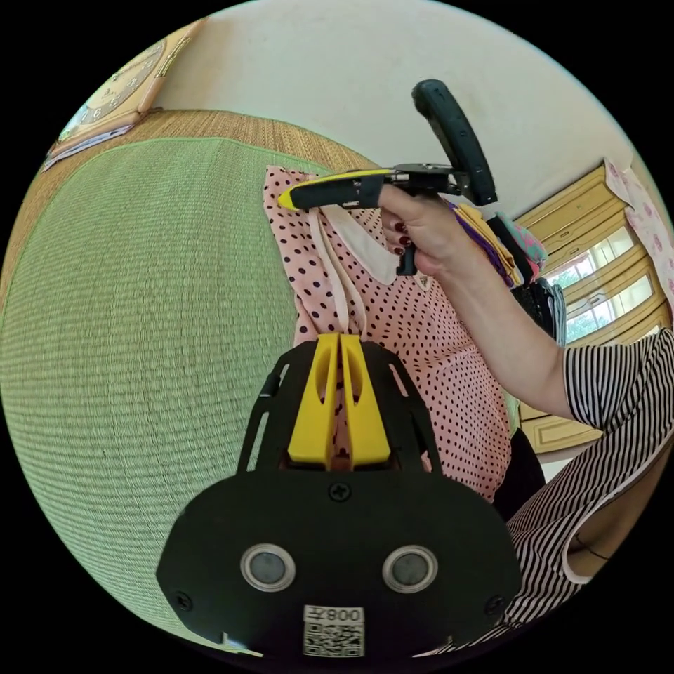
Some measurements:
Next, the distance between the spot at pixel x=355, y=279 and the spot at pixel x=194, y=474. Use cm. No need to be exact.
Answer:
26 cm or so.
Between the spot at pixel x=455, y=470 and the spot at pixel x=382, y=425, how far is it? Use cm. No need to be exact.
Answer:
Somewhere around 28 cm.
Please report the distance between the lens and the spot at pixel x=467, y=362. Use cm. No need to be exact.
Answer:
Maybe 36 cm.
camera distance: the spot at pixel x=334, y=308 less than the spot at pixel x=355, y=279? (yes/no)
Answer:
Yes.
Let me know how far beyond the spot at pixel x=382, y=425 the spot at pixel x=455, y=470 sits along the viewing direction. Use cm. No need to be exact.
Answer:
17 cm more distance.
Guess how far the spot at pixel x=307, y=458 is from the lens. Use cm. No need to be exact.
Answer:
That's 6 cm.
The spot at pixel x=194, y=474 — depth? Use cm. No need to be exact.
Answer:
10 cm.
